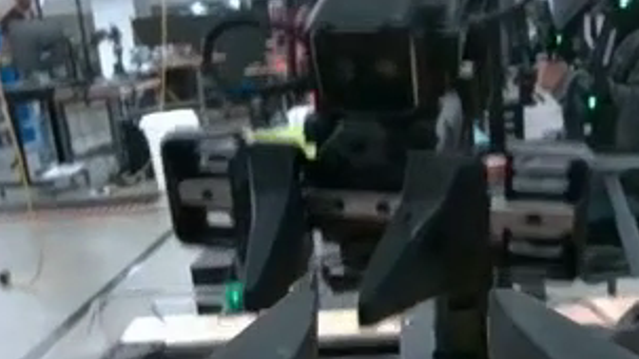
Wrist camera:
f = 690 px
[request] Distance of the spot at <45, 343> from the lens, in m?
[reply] 2.871
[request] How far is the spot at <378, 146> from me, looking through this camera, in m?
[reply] 0.295
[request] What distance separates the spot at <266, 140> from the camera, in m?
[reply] 0.301
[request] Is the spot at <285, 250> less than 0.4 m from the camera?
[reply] yes
